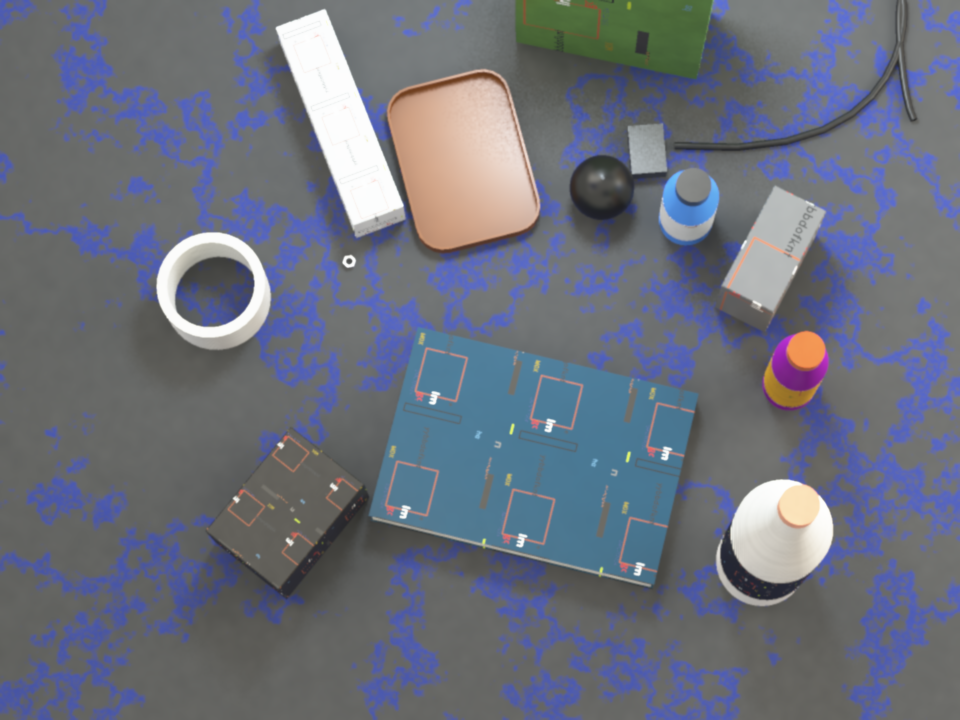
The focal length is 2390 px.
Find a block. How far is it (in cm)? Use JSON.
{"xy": [647, 151], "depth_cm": 209.9}
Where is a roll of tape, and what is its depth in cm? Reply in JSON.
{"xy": [200, 252], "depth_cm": 208.0}
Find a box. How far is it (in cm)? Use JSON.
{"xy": [341, 123], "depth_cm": 208.4}
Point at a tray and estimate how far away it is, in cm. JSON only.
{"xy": [463, 161], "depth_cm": 211.4}
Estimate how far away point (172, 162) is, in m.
2.123
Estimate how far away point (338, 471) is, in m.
1.991
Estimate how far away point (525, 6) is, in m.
2.050
